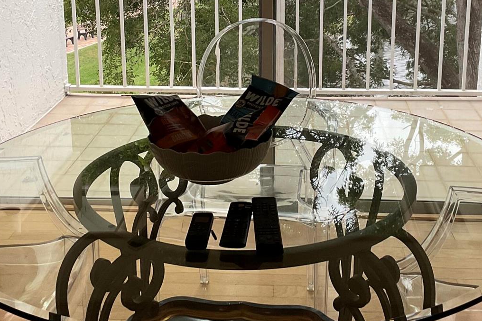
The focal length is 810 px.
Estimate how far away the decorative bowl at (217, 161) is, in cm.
185.6
